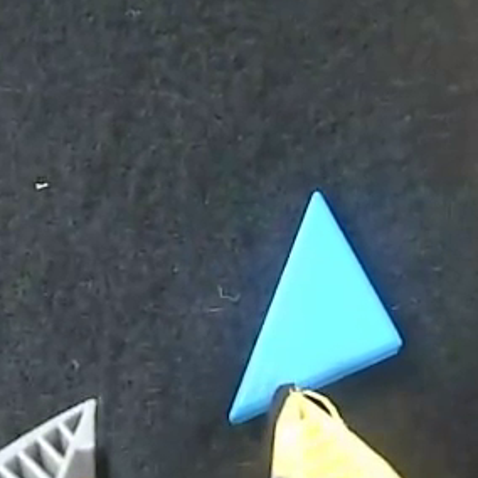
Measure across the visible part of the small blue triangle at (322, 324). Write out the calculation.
True size ≈ 2.4 cm
Opposite edges: (270, 305), (398, 353)
Size in pixels = √((398 - 270)² + (353 - 305)²) = 137 px
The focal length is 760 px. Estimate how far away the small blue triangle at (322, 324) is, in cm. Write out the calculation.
Depth = focal length × true size / size in pixels = 760 × 2.4 / 137 = 13.3 cm
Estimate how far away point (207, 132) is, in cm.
16.2
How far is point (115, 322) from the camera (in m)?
0.157
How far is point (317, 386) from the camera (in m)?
0.142
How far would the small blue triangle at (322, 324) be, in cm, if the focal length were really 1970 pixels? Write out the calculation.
Depth = focal length × true size / size in pixels = 1970 × 2.4 / 137 = 34.5 cm
